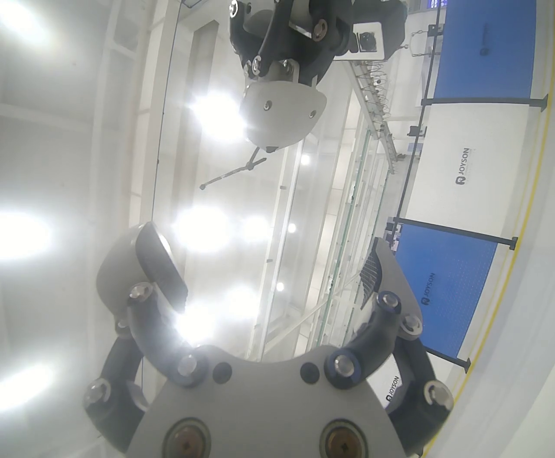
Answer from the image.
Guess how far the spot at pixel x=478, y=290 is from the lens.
2136 mm or so.
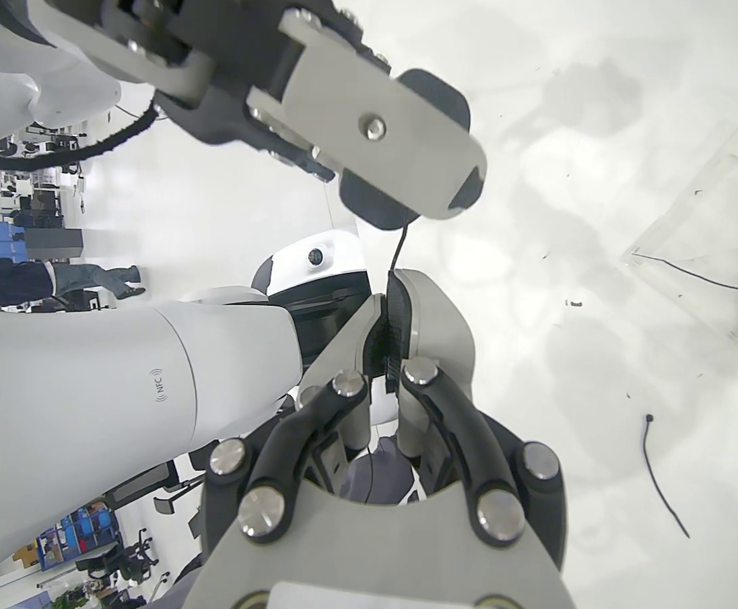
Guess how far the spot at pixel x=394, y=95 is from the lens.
75 mm or so.
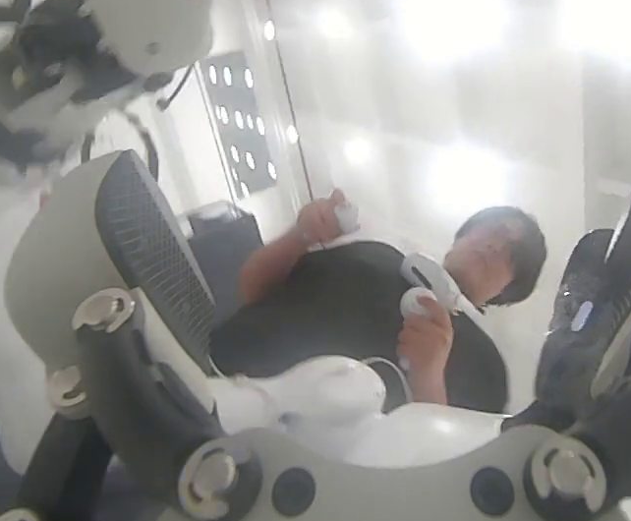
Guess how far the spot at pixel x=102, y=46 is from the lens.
208 mm or so.
